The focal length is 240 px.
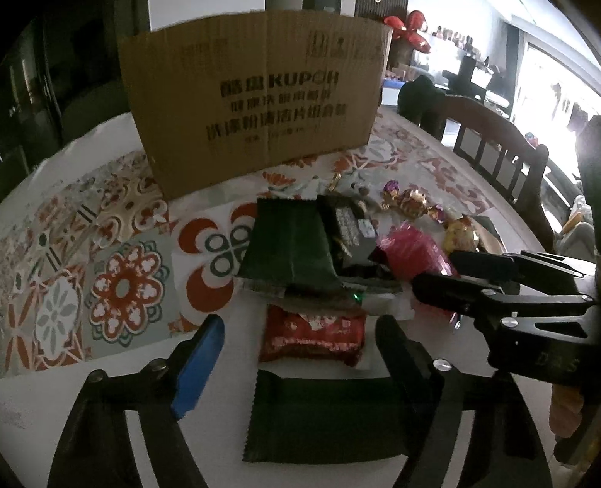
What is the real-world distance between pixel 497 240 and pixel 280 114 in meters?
0.227

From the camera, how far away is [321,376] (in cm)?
11.4

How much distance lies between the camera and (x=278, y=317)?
119 millimetres

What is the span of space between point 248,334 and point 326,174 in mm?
161

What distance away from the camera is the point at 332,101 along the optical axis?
192 mm

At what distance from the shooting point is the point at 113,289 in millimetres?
137

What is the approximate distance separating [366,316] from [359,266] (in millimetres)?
30

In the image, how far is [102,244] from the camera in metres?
0.162

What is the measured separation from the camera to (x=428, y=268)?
0.128m

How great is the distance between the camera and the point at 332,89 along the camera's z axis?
180 millimetres

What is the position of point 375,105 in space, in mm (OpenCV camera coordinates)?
(80, -149, 215)

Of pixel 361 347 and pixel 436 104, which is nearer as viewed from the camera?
pixel 361 347

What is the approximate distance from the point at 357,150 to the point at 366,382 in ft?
0.781

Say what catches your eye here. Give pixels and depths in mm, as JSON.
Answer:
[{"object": "patterned runner", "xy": [121, 286], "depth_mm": 139}, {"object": "brown cardboard box", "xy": [256, 97], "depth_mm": 159}, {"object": "red packet", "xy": [312, 335], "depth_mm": 110}, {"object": "dark green packet", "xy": [322, 418], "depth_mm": 92}]

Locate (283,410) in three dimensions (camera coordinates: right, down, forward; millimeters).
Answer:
(-8, 80, 94)

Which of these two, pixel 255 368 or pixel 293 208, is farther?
pixel 293 208

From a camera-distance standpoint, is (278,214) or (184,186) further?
(184,186)

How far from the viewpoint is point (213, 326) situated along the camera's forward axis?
0.308 ft
